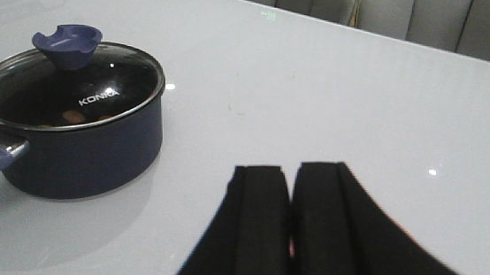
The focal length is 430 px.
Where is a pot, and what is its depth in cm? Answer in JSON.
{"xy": [81, 133], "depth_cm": 36.8}
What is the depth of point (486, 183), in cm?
49.5
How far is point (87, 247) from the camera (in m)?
0.373
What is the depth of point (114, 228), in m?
0.392
